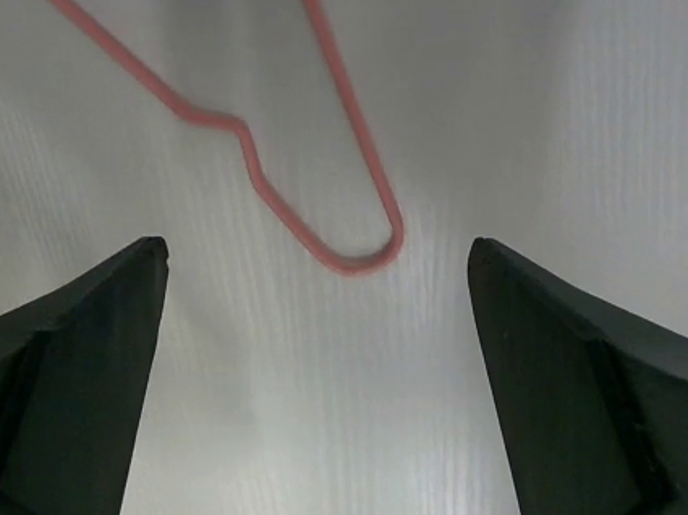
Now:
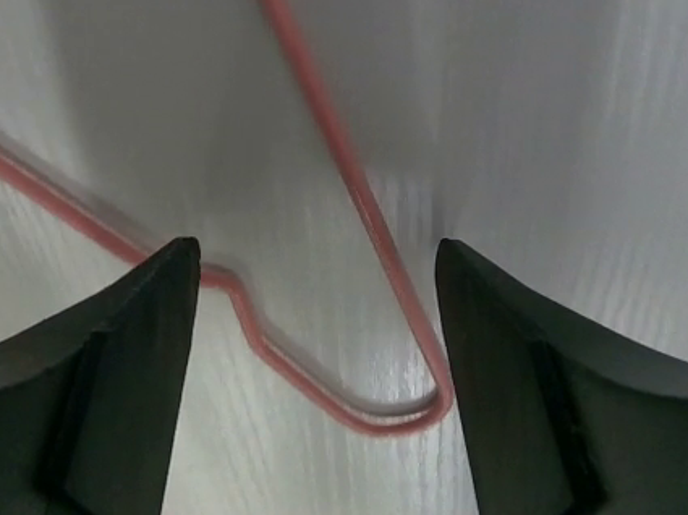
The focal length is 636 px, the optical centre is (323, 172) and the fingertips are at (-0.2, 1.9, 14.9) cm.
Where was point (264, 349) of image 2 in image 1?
[266, 191]
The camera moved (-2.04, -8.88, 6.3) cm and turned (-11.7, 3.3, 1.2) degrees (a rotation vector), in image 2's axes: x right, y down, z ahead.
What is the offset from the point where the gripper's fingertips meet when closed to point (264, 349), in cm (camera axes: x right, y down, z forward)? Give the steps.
In image 1: (266, 191)
Lens distortion: small
Without the rotation = (266, 191) rotated by (11.7, -3.3, -1.2) degrees = (227, 61)
Parallax in y = 61 - 349 = -288 px
Pixels from centre = 61 - 172 = -111 px
Depth = (focal length * move down - pixels from centre * move ahead) / parallax = (636 * (-8.88) - (-111) * 6.3) / (-288) = (-5647.68 - (-699.3)) / (-288) = -4948.38 / (-288) = 17.2 cm
Right of the camera = (x - centre x) * depth / focal length = (264 - 323) * 17.2 / 636 = -1.6 cm
Down from the camera = (y - centre y) * depth / focal length = (349 - 172) * 17.2 / 636 = 4.8 cm
Offset = (right, down, depth) - fingertips = (-1.6, 4.8, 17.2) - (-0.2, 1.9, 14.9) = (-1.4, 2.9, 2.3) cm
Between the fingers? no
